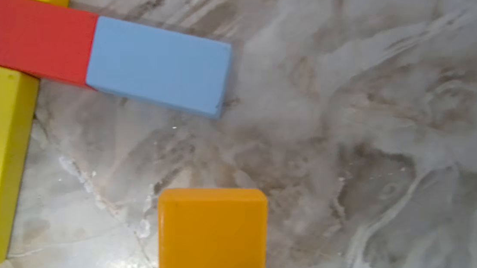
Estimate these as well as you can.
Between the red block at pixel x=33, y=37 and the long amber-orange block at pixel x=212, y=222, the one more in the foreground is the long amber-orange block.
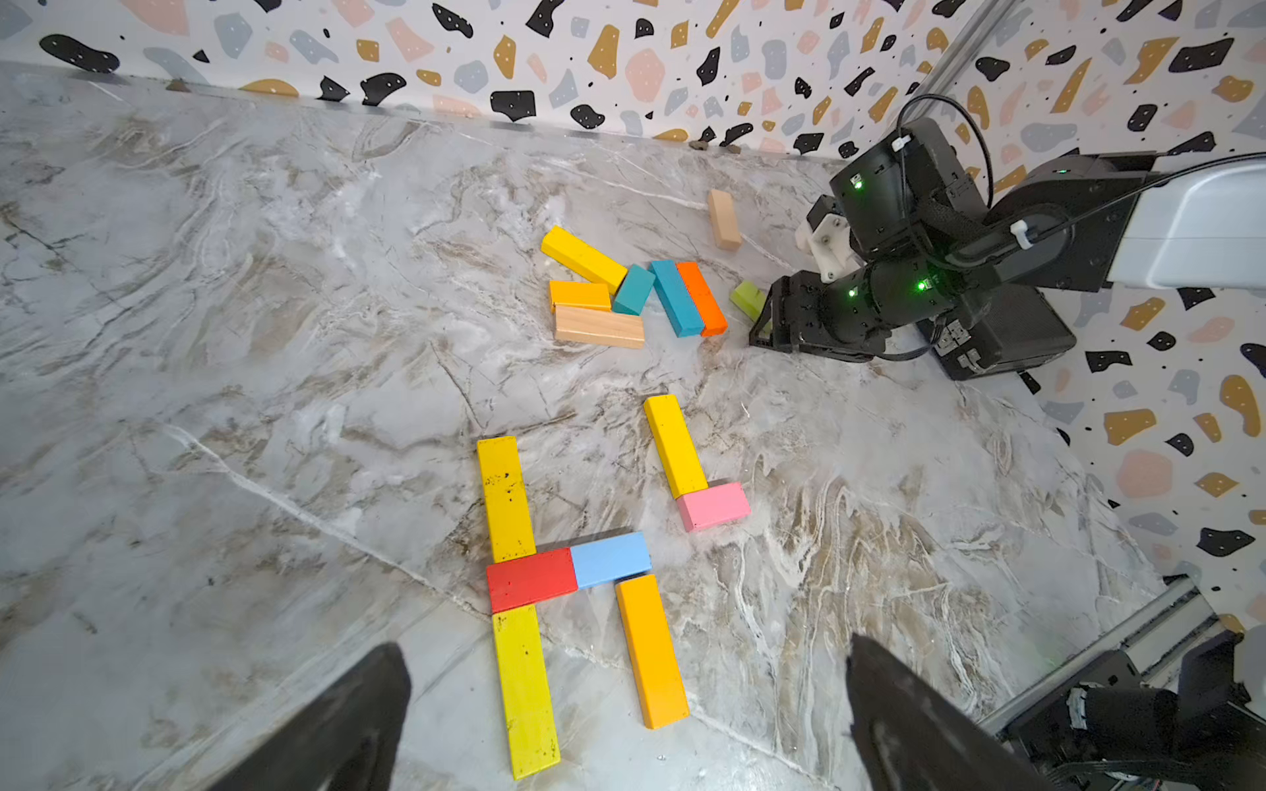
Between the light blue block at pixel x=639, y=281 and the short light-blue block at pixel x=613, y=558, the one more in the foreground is the short light-blue block.
